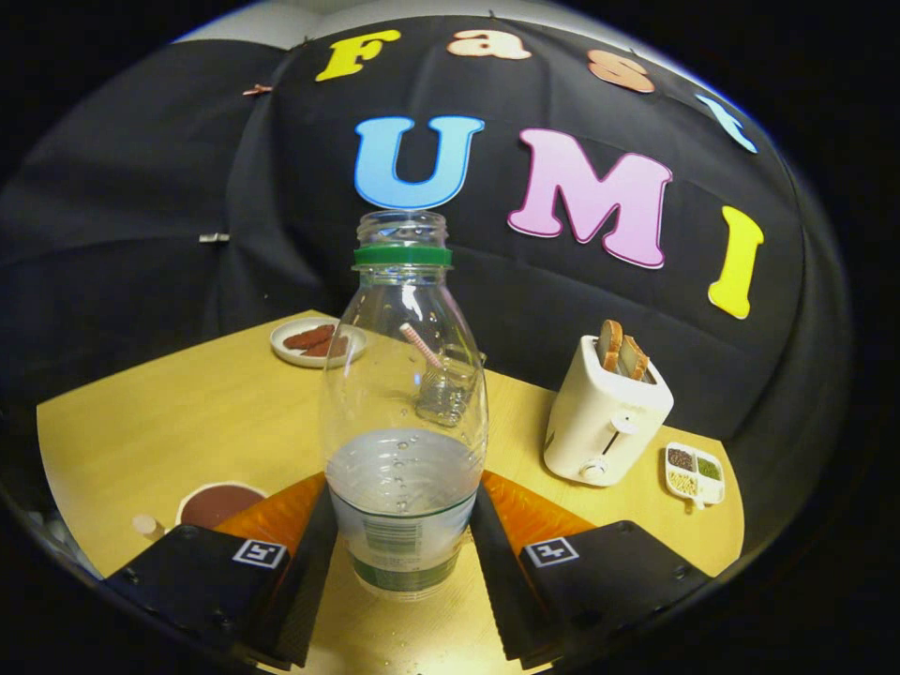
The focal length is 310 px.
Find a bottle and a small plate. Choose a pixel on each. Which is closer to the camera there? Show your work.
Bottle: at (405, 387), depth ≈ 9.0 cm
Small plate: at (313, 362), depth ≈ 51.2 cm
Comparison: 9.0 < 51.2
Closer: bottle
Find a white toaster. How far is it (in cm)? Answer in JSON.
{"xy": [609, 411], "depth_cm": 26.0}
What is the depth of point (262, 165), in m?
0.72
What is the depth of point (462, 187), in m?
0.56
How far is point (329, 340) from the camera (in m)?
0.62
